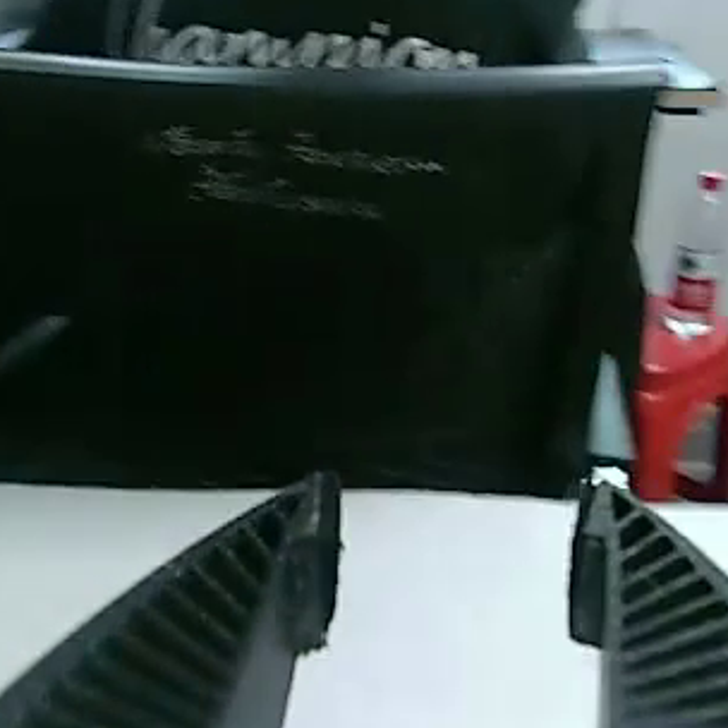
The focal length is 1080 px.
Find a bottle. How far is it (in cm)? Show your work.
Pixel: (695, 269)
Edge pixels: (684, 338), (712, 173)
Size in the image = √((712 - 684)² + (338 - 173)²) = 167 px
True size ≈ 21.4 cm
Distance from the camera = focal length · true size / size in the image = 1080 · 21.4 / 167 = 138.4 cm
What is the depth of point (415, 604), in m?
0.426
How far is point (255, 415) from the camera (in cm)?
63.8
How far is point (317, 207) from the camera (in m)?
0.555
